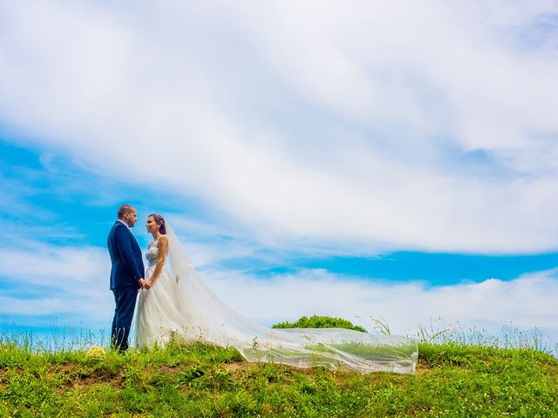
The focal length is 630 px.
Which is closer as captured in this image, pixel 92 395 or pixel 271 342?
pixel 92 395

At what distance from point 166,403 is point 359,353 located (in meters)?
4.26

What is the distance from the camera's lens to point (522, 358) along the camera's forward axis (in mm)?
14117

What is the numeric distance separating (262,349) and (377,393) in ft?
8.99

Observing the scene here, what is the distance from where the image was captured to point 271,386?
37.2 ft

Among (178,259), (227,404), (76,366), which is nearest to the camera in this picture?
(227,404)

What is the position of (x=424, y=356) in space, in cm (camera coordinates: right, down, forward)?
(319, 325, 1376)

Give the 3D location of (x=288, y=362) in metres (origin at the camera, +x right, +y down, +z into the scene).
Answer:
(0.18, 3.06, 12.44)

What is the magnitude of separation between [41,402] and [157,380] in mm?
2043

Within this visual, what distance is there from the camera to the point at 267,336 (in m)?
13.9

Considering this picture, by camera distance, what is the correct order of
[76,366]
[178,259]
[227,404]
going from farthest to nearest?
[178,259] → [76,366] → [227,404]

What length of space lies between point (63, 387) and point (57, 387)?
0.11 m

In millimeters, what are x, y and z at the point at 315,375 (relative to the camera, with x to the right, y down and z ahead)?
(693, 3199, 11984)

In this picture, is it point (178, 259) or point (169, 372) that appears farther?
point (178, 259)

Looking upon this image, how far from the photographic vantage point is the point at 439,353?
45.0 feet

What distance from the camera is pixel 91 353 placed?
41.7 ft

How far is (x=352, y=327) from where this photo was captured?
18688 millimetres

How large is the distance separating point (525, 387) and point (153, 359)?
7179 mm

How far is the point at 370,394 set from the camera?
1109 centimetres

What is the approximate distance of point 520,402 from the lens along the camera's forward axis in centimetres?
1088

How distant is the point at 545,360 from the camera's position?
565 inches

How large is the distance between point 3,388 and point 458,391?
838 cm
